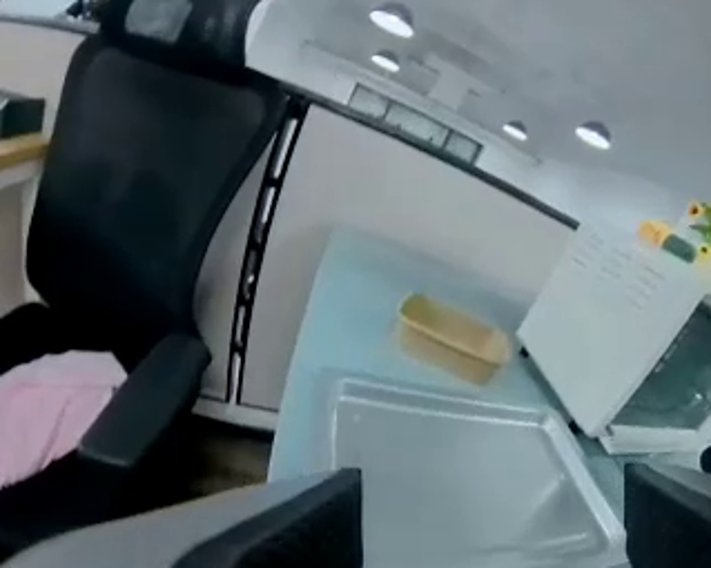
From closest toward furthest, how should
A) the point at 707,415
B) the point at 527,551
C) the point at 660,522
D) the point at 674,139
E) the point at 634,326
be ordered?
1. the point at 660,522
2. the point at 527,551
3. the point at 634,326
4. the point at 707,415
5. the point at 674,139

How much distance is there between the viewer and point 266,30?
14.782 feet

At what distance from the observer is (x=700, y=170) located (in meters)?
2.507

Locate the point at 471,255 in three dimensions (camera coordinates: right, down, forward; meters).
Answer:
(0.303, -0.081, 0.867)

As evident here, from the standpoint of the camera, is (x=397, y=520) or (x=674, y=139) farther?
(x=674, y=139)

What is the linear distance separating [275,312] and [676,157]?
496.8 centimetres

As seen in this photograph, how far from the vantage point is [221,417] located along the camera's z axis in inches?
42.11

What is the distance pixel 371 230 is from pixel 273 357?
0.477 metres

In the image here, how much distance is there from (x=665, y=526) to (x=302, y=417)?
29.7 cm

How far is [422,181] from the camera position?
0.790 m

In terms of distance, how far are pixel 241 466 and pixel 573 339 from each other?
3.350 ft

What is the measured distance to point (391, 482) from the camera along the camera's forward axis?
10.37 inches

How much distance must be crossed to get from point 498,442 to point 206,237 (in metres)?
0.591

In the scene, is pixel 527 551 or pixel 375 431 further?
pixel 375 431

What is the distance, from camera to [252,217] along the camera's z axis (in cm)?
84.5

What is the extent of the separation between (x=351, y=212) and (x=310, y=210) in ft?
0.310

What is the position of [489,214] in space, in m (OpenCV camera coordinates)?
(0.333, -0.185, 0.816)

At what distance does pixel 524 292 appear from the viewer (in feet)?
2.934

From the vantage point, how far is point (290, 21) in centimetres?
476.4

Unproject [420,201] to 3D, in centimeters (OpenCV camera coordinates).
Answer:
(14.9, -20.3, 81.1)

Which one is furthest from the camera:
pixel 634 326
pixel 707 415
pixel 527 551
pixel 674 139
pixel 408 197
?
pixel 674 139

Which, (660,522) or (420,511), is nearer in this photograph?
(660,522)

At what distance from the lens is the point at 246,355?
102.8cm
